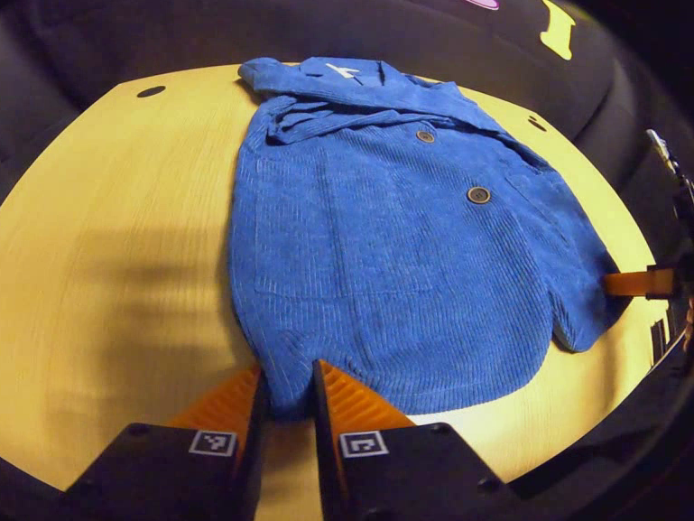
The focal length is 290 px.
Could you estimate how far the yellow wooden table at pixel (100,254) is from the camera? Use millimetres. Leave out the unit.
170
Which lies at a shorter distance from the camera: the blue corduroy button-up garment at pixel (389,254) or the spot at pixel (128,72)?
blue corduroy button-up garment at pixel (389,254)
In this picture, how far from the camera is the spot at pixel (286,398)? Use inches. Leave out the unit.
4.8
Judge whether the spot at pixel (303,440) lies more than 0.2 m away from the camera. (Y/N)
N
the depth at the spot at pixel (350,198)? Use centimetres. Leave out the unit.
23.5
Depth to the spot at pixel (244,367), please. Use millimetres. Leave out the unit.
149
